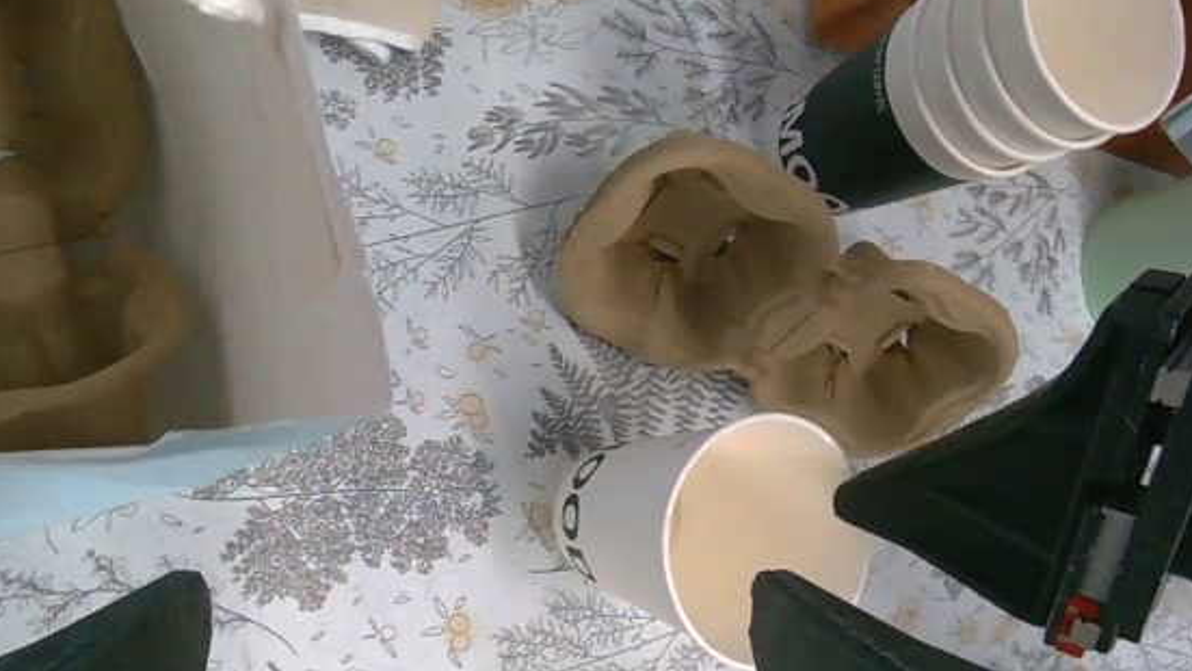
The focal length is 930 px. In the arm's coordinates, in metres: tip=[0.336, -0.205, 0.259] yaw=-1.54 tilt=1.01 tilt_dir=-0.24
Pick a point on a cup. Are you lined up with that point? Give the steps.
Cup: at (663, 542)
Going straight down, the gripper lands at: (256, 550)
Gap right in the picture ≈ 0.111 m
Gap up in the picture ≈ 0.005 m
Picture right, in the arm's axes = (cos(yaw), sin(yaw)) = (cos(-1.54), sin(-1.54)) = (0.031, -1.000)
Picture up, in the arm's axes = (-sin(yaw), cos(yaw)) = (1.000, 0.031)
Move = gap right × picture right + gap up × picture up = 0.111 × (0.031, -1.000) + 0.005 × (1.000, 0.031) = (0.008, -0.111) m
Target = tip + move = (0.336, -0.205) + (0.008, -0.111) = (0.344, -0.316) m
Length of the move = √(0.008² + (-0.111)²) = 0.111 m
Lined up (within 0.02 m)? 0.111 ≥ 0.02, so no
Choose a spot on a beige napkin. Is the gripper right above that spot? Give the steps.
Beige napkin: at (381, 16)
Going straight down, the gripper lands at: (256, 550)
Gap right in the picture ≈ 0.041 m
Gap up in the picture ≈ 0.218 m
Picture right, in the arm's axes = (cos(yaw), sin(yaw)) = (cos(-1.54), sin(-1.54)) = (0.031, -1.000)
Picture up, in the arm's axes = (-sin(yaw), cos(yaw)) = (1.000, 0.031)
Move = gap right × picture right + gap up × picture up = 0.041 × (0.031, -1.000) + 0.218 × (1.000, 0.031) = (0.219, -0.034) m
Target = tip + move = (0.336, -0.205) + (0.219, -0.034) = (0.555, -0.239) m
Length of the move = √(0.219² + (-0.034)²) = 0.222 m
Lined up (within 0.02 m)? 0.222 ≥ 0.02, so no
